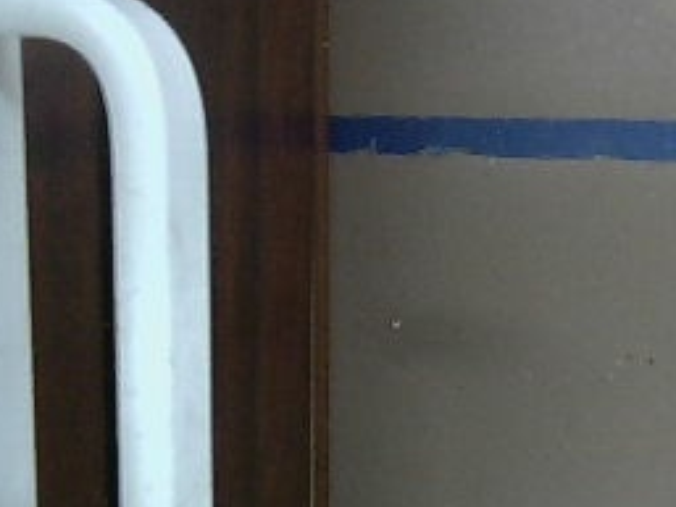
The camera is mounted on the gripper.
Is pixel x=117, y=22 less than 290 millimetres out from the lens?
Yes

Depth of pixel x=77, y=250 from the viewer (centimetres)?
18.9 centimetres

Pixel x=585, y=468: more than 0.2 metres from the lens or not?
Yes

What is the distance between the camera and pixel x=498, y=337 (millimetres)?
303 millimetres

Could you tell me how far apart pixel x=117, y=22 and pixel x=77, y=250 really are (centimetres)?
5.2 centimetres

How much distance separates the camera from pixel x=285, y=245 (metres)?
0.283 metres

